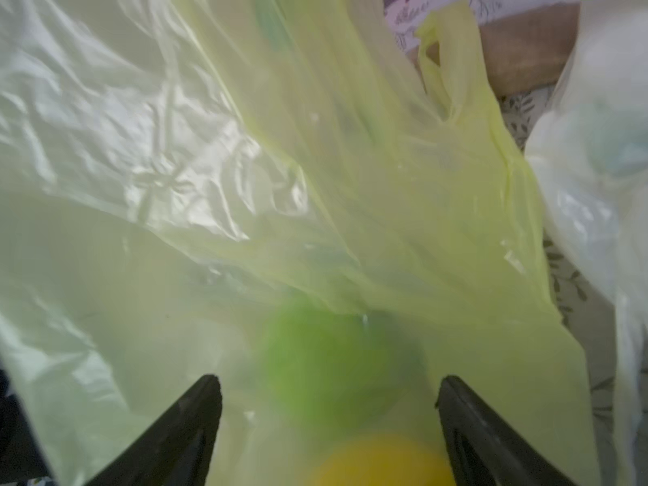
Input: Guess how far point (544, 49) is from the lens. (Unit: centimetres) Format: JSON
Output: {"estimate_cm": 19.4}
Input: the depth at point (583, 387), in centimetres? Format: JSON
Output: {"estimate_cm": 13.6}
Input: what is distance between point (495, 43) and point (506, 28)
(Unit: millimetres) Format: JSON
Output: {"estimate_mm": 15}
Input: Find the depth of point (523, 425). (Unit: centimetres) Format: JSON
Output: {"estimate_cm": 13.8}
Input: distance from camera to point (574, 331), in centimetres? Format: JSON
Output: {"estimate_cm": 14.6}
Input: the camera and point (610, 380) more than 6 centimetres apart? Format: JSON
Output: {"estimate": true}
